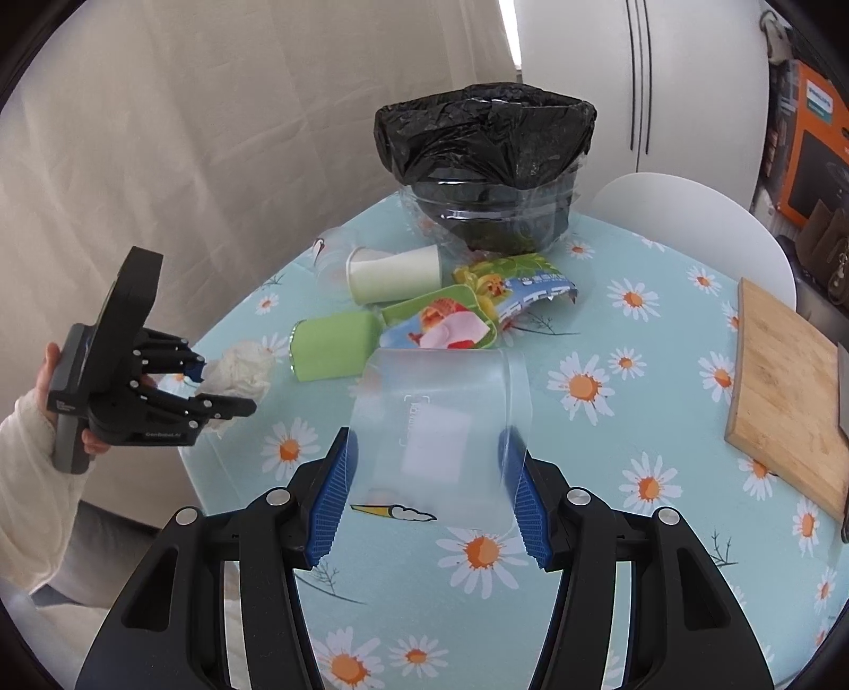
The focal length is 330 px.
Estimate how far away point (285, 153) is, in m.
0.545
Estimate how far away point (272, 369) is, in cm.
25.9
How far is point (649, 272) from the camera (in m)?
0.318
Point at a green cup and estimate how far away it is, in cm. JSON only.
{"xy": [334, 346], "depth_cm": 28.1}
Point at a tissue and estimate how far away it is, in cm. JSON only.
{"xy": [243, 370], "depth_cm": 23.9}
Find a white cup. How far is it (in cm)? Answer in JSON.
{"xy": [378, 276], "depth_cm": 31.3}
